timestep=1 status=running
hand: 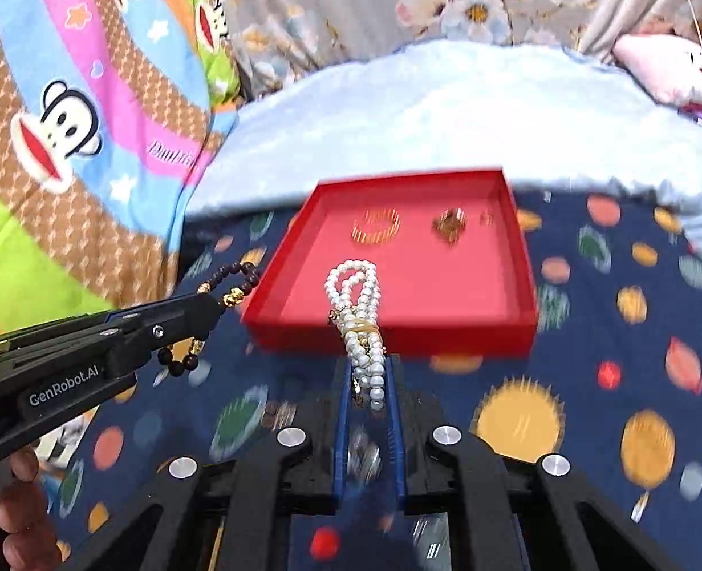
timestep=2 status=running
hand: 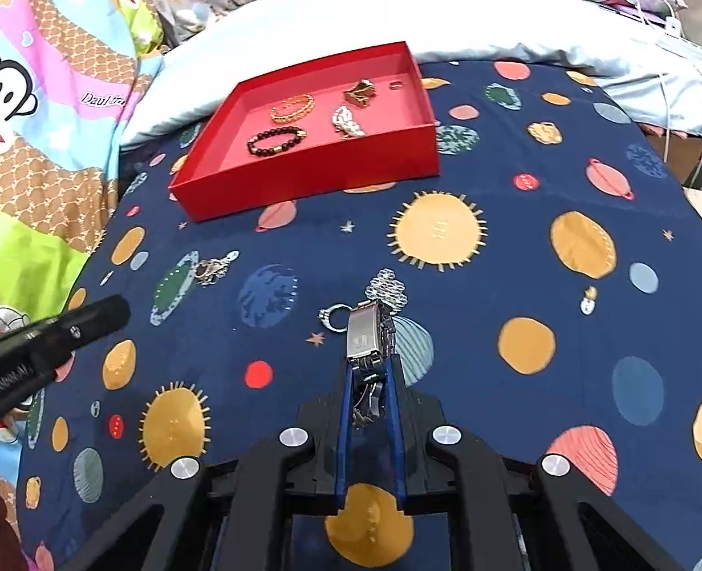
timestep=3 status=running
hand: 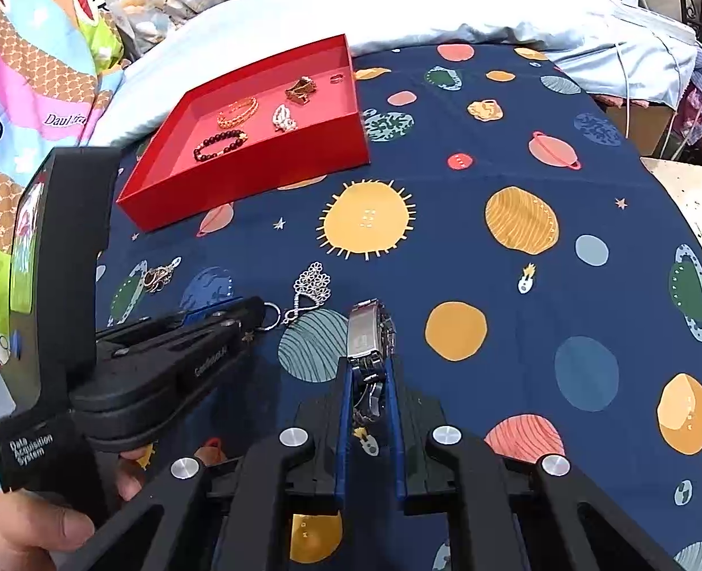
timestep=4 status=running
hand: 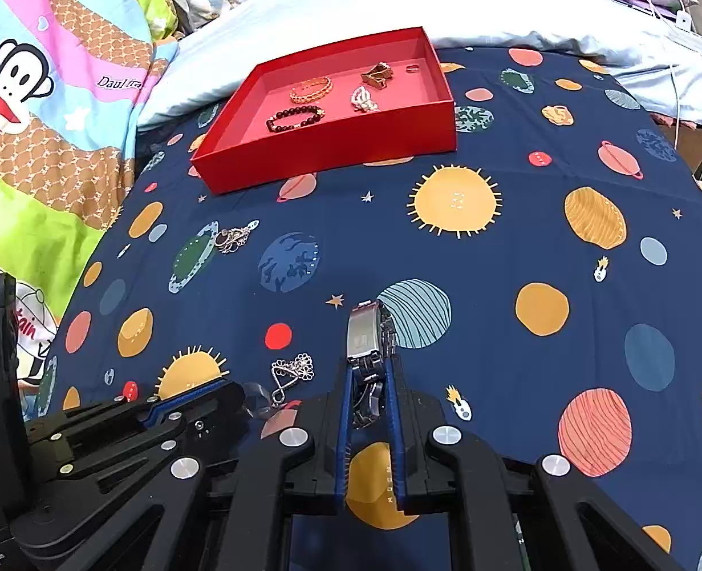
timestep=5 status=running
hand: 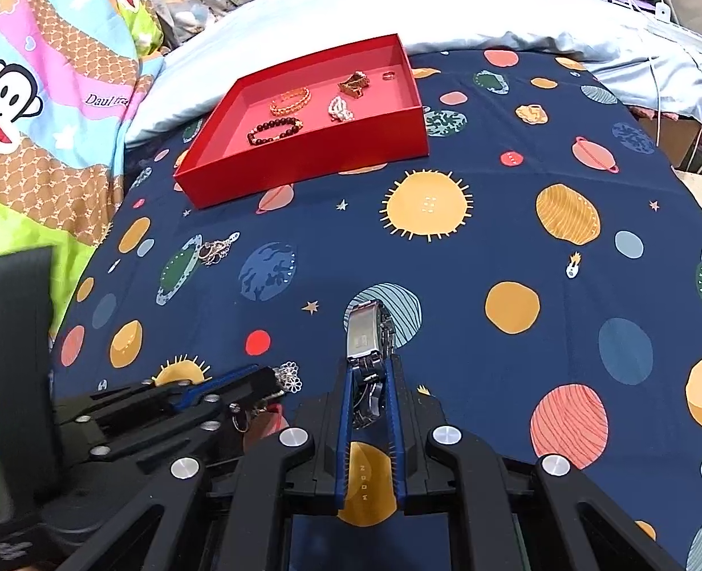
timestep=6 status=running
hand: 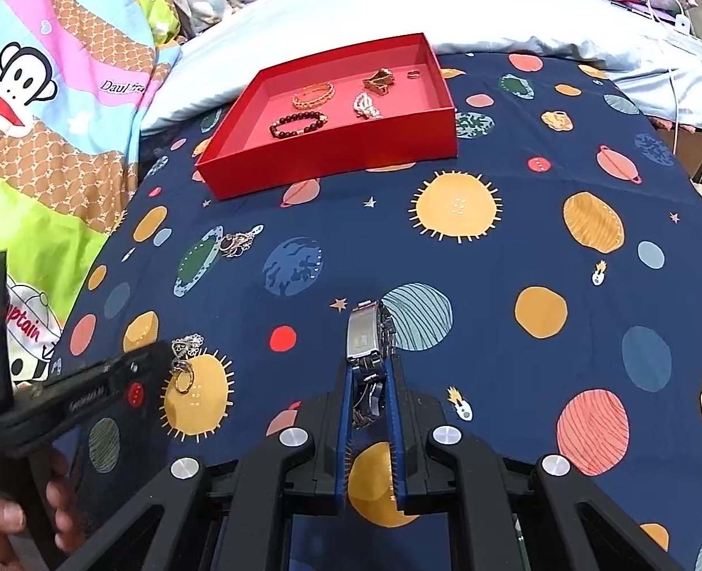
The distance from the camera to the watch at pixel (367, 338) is 0.120 m.
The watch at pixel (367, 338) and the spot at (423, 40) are 0.419 m apart.
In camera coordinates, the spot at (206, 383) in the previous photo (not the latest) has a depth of 0.173 m.
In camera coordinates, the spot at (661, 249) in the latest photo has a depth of 0.184 m.
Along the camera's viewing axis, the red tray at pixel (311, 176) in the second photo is 0.280 m out.
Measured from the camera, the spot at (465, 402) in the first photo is 0.245 m away.
